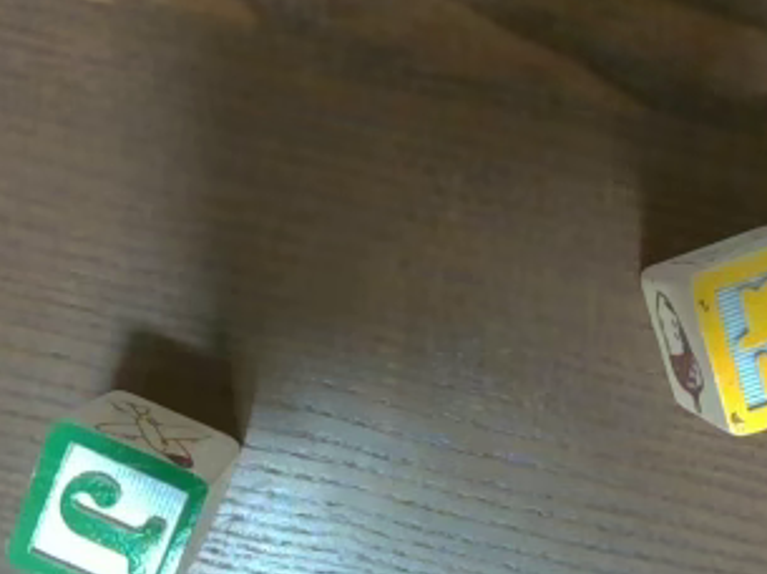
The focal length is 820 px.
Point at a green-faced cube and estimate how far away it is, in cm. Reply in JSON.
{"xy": [132, 474], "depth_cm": 14.4}
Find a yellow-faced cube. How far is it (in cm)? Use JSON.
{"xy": [763, 300], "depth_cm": 13.8}
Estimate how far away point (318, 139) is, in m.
0.163
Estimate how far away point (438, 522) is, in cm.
17.7
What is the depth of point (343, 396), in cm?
17.2
